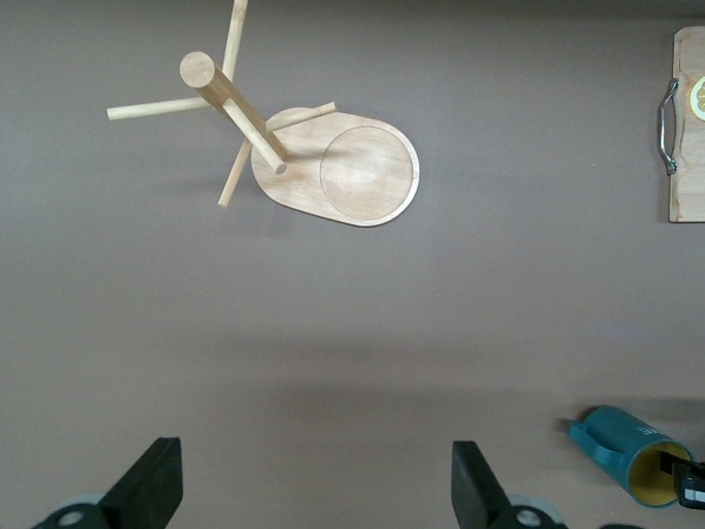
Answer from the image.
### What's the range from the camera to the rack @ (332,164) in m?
0.585 meters.

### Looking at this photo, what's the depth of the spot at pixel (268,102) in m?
0.591 meters.

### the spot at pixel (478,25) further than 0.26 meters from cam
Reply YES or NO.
YES.

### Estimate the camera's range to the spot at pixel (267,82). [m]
0.590 meters.

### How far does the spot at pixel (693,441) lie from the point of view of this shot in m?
0.602 meters.

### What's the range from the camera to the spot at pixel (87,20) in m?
0.590 meters.

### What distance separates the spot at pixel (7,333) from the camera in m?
0.614 meters.

